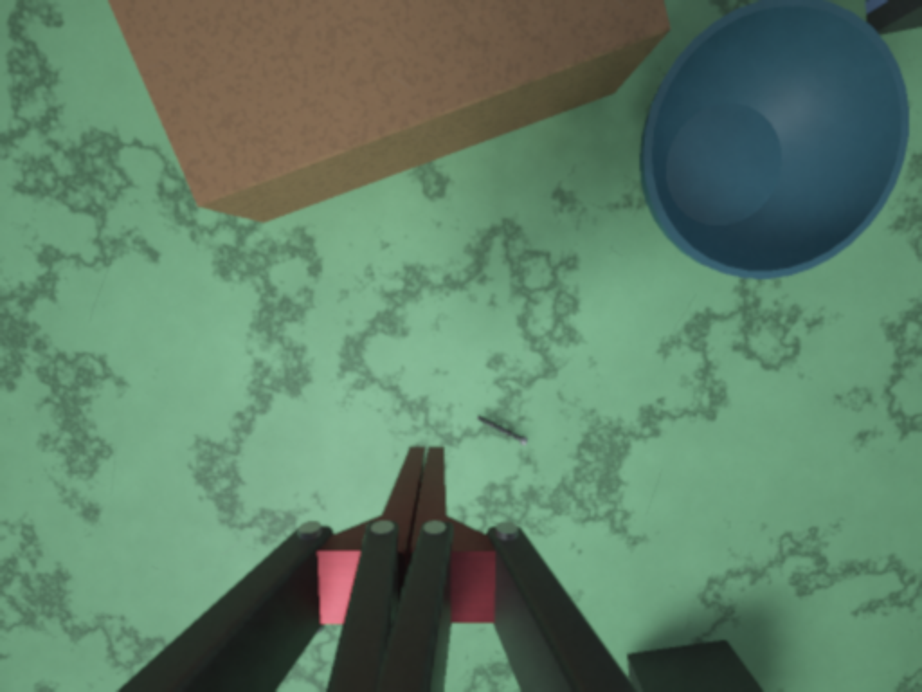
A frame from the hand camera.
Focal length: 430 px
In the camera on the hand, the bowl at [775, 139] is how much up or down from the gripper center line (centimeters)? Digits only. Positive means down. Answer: -12.3
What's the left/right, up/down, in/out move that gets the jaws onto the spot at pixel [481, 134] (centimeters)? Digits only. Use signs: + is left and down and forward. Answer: [-2.0, -12.2, 5.3]
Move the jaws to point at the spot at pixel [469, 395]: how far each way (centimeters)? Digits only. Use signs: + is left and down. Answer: [-1.6, -0.6]
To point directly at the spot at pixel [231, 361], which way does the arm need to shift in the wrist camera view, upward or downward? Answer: up
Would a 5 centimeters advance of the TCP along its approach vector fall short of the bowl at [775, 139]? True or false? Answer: true
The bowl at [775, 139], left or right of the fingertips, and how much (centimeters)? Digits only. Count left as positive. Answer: -14.9
